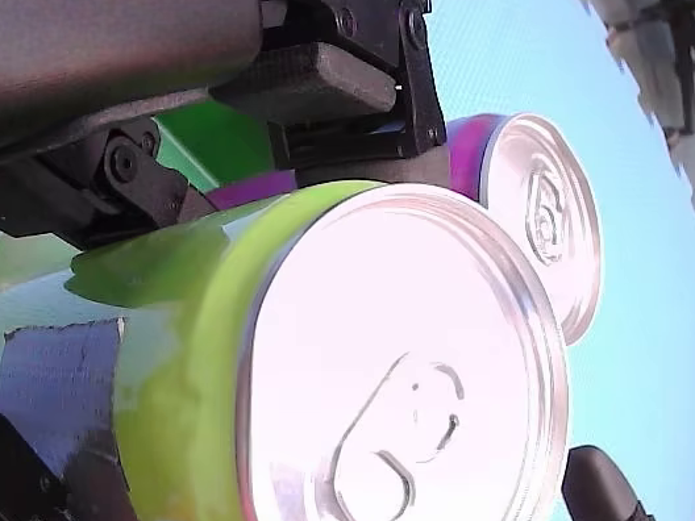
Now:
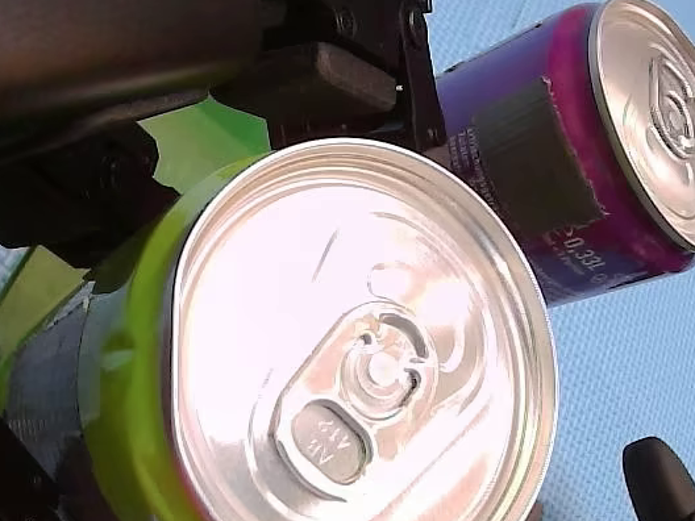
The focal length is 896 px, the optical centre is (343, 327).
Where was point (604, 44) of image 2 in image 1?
[495, 164]
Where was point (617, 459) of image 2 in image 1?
hidden
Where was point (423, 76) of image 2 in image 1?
on the gripper
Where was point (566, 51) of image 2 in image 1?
[459, 170]
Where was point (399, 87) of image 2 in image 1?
moved
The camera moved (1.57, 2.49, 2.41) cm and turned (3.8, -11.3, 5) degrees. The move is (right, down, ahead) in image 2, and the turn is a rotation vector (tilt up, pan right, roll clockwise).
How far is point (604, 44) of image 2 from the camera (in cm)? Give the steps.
In image 1: (495, 164)
Lens distortion: too large to triangulate
Depth ~ 14.4 cm
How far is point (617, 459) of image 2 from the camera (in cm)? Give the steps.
In image 1: hidden, so can't triangulate
Depth ~ 34.8 cm
